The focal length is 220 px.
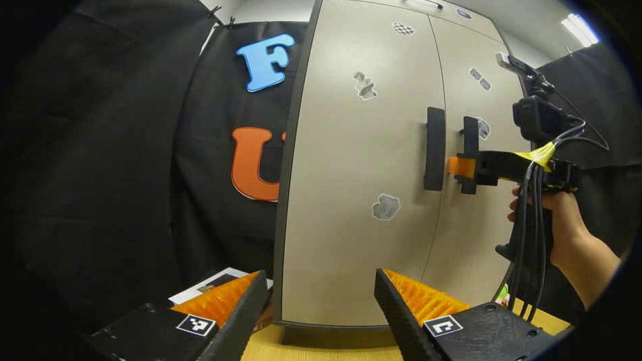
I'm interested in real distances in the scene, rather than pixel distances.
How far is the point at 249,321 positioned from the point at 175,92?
832mm

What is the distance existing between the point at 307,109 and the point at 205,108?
60.6 cm

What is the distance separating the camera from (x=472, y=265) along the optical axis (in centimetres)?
30.4

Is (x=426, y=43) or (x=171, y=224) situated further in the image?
(x=171, y=224)

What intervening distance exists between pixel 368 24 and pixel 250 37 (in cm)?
72.7

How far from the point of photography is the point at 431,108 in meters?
0.276

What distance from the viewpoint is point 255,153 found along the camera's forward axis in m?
0.734

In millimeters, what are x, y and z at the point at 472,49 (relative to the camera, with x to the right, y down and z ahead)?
(316, -316, 293)

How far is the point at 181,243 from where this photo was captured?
26.21 inches

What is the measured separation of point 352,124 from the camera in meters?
0.311

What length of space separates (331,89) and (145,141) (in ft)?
1.994

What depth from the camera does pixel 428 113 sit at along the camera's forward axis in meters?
0.277

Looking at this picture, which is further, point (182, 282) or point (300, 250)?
point (182, 282)

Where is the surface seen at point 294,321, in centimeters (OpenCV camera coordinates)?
(-5.3, 29.7, 32.1)

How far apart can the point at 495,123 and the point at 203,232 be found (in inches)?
36.40

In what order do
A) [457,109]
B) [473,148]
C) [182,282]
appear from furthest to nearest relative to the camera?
[182,282] → [457,109] → [473,148]

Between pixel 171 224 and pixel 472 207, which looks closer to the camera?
pixel 472 207

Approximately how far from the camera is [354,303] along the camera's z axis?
31.8 centimetres

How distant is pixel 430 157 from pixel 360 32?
0.932 feet

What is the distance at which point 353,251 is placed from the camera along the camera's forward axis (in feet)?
1.035

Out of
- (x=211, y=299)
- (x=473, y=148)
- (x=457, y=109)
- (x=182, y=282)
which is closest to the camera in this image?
(x=211, y=299)

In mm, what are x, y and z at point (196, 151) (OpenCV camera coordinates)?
(-452, -117, 693)

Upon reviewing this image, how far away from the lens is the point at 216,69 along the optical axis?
2.351 ft
